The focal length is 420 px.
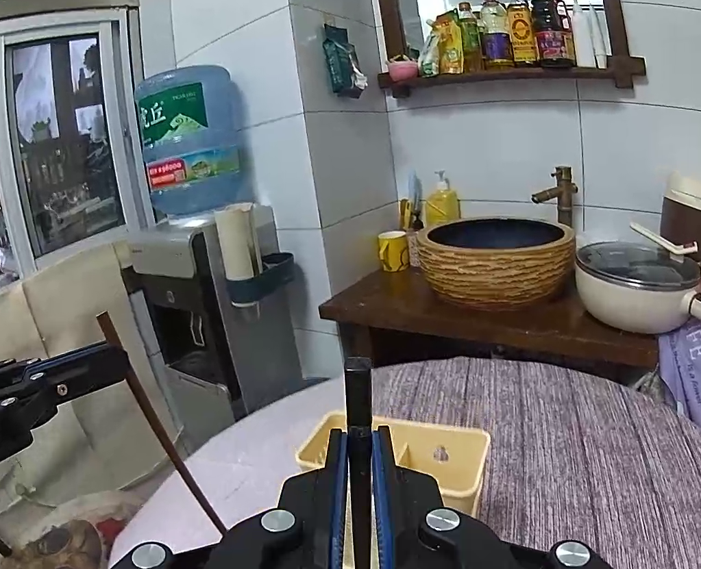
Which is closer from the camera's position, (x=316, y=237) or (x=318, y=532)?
(x=318, y=532)

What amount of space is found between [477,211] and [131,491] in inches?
55.23

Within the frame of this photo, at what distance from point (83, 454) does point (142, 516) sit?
766 millimetres

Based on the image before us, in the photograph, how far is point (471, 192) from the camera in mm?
1213

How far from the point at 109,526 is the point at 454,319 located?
78.4 cm

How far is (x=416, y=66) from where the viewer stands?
1.084m

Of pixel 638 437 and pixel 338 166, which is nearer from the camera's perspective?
pixel 638 437

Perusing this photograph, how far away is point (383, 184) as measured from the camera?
1.278 meters

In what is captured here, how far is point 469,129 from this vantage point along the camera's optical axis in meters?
1.148

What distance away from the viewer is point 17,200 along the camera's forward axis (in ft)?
2.737

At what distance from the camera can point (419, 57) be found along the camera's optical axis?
107.0cm

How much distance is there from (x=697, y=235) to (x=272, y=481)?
939mm

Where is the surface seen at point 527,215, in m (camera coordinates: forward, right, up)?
(1.138, 0.510, 0.210)

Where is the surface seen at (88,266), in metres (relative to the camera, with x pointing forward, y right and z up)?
(1.009, -0.727, 0.070)

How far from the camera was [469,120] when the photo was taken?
113.9 cm

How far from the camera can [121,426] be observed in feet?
3.578

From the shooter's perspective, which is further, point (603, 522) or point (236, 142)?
point (236, 142)

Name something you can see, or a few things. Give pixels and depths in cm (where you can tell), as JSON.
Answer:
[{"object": "black chopstick", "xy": [359, 528]}, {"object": "yellow utensil basket", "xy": [458, 467], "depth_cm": 32.0}, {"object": "purple striped cloth", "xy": [602, 474], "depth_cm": 39.7}]
